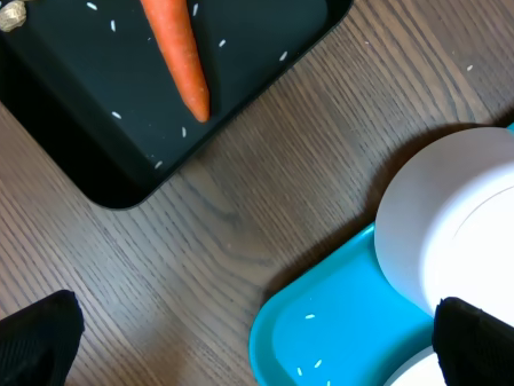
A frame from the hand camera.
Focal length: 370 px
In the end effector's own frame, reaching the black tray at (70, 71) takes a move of 4.7 in left, 1.2 in up and 6.8 in forward.
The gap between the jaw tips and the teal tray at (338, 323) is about 6.7 in.
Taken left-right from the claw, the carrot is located 1.8 in left.
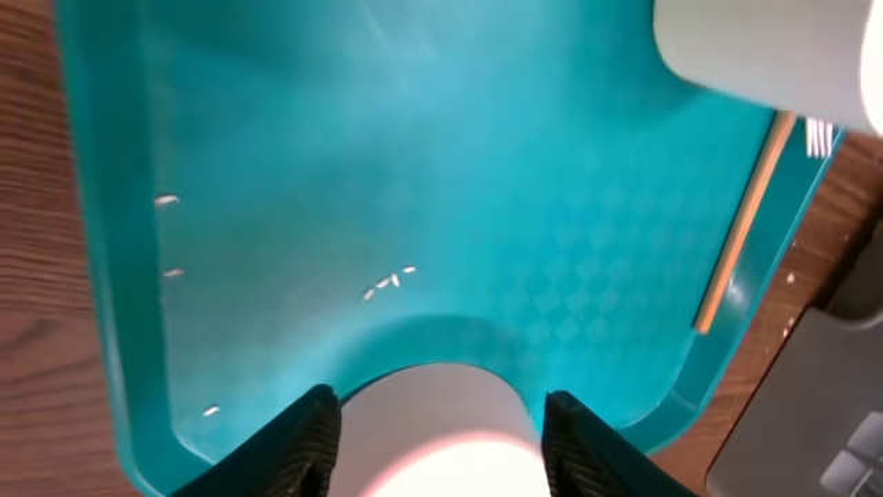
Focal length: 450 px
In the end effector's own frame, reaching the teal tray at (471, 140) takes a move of 0.4 in right, 1.3 in up and 4.0 in forward.
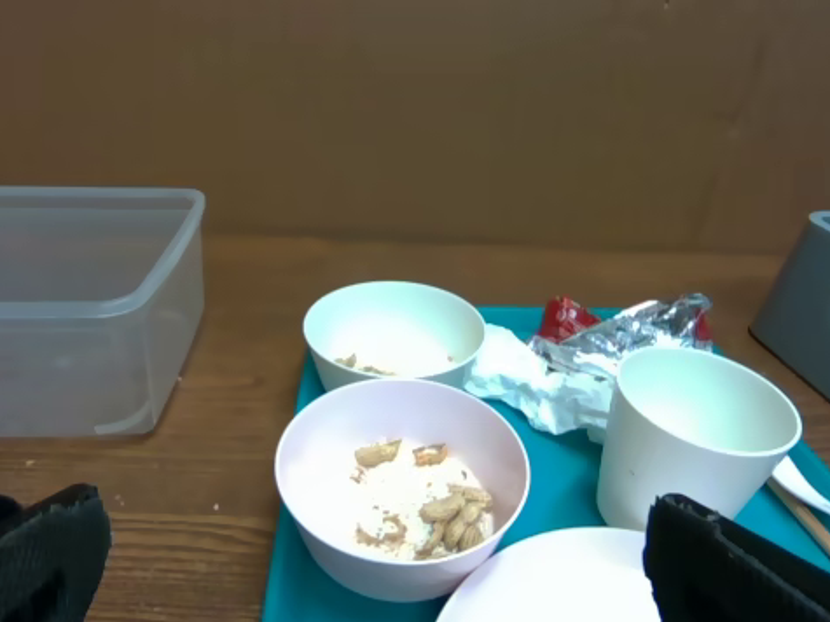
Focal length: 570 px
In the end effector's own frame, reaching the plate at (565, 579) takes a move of 3.3 in right, 5.8 in down and 4.2 in forward.
